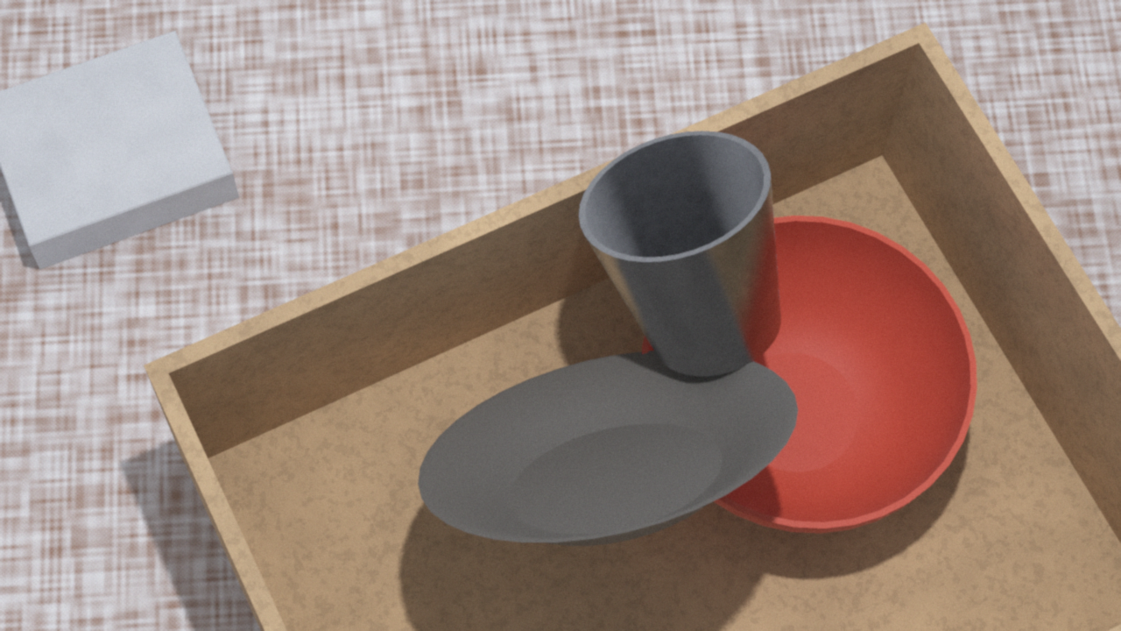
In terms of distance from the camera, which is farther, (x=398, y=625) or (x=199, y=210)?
(x=199, y=210)

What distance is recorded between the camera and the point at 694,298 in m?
0.983

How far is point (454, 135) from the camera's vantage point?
1177 mm

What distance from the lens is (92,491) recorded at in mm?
1098

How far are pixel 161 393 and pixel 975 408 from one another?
1.324 ft

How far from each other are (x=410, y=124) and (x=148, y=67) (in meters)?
0.138

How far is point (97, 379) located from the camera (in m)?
1.120

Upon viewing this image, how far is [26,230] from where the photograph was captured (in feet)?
3.673

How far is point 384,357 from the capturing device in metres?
1.094

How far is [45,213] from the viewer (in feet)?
3.685

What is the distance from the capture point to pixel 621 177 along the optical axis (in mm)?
1027

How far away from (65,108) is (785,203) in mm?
372

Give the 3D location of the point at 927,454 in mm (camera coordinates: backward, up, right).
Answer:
(-1075, -66, 175)

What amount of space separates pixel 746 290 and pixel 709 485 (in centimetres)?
8.9

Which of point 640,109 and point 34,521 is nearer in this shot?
point 34,521

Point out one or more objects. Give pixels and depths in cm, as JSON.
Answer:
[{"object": "cup", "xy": [680, 212], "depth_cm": 104.5}, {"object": "plate", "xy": [605, 450], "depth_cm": 102.0}]

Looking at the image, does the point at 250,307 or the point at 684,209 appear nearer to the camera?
the point at 684,209

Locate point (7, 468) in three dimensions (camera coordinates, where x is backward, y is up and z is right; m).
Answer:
(-1.101, -0.075, -0.271)
